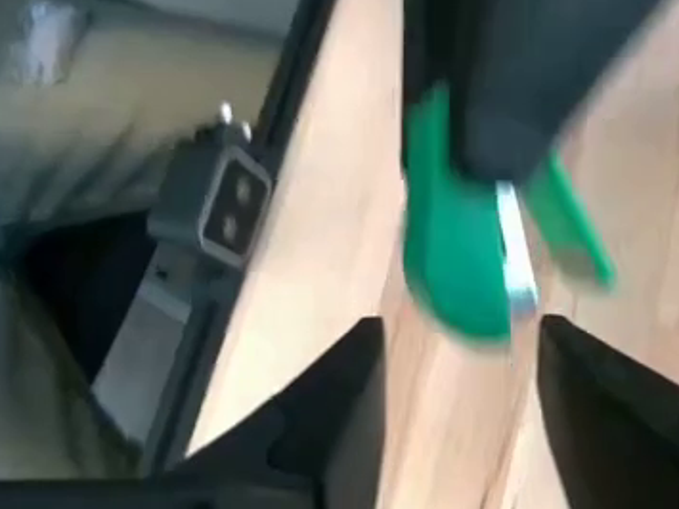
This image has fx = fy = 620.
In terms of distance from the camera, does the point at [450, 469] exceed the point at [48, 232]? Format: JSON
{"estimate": false}

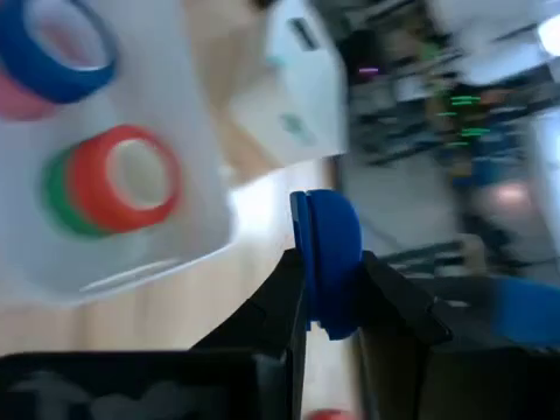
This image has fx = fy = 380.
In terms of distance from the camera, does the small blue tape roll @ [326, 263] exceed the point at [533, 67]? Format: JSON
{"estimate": false}

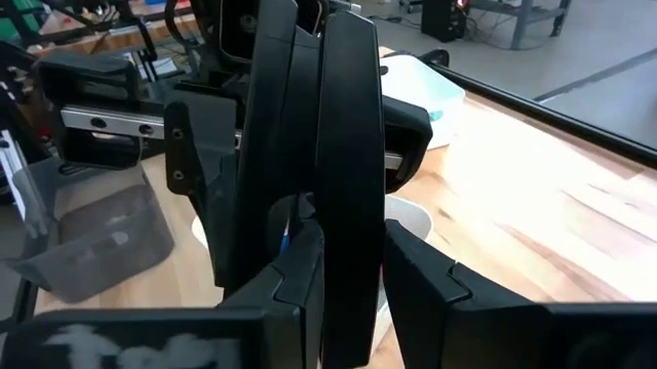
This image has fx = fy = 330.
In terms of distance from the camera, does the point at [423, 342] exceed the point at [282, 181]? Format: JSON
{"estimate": false}

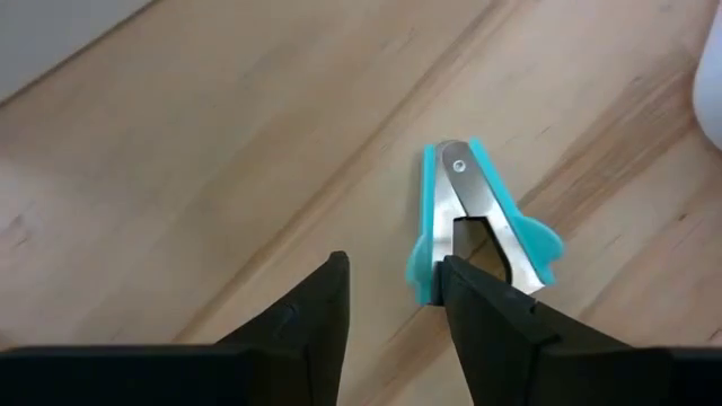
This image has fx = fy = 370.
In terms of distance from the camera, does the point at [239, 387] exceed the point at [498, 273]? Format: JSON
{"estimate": false}

